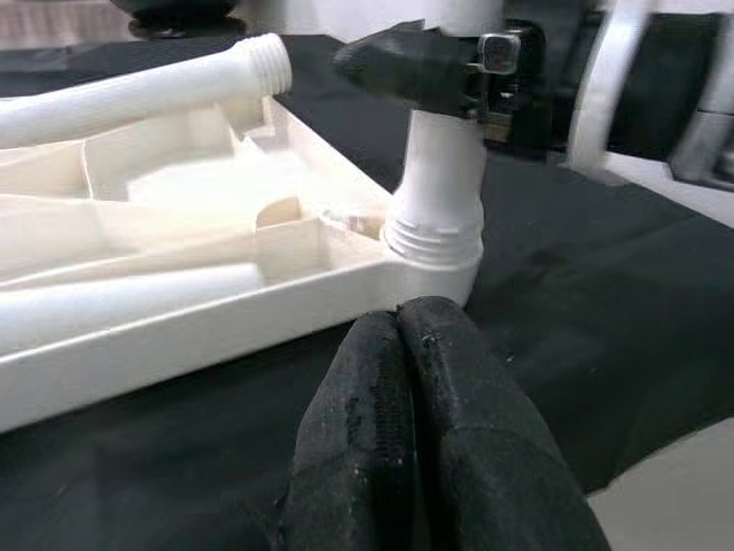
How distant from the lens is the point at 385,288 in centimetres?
24.7

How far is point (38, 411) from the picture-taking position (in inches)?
7.50

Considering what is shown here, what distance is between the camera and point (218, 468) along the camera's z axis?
187mm

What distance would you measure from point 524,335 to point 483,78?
15.0cm

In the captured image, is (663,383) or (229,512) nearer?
(229,512)

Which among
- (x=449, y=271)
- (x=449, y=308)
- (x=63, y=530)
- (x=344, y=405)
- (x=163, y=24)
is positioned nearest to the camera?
(x=344, y=405)

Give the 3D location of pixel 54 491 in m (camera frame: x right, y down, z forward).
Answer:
(-0.120, 0.081, 0.174)

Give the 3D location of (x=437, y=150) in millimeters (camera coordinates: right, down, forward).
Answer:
(29, -56, 207)

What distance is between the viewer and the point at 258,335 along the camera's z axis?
22.4 cm

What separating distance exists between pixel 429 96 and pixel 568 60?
0.05 m

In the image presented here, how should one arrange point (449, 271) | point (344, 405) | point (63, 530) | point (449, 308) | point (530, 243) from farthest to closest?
point (530, 243), point (449, 271), point (63, 530), point (449, 308), point (344, 405)

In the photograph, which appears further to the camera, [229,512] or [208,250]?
[208,250]

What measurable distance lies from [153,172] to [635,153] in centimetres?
34.8

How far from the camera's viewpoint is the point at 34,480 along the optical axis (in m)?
0.18

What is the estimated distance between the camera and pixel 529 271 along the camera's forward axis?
0.32 m

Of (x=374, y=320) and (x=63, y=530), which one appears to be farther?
(x=63, y=530)

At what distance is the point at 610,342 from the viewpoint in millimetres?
270

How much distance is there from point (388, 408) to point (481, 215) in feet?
0.62

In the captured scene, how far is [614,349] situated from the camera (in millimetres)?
267

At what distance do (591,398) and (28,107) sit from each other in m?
0.40

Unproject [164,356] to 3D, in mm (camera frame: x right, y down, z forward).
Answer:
(-92, 35, 204)

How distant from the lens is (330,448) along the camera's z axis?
0.197 ft
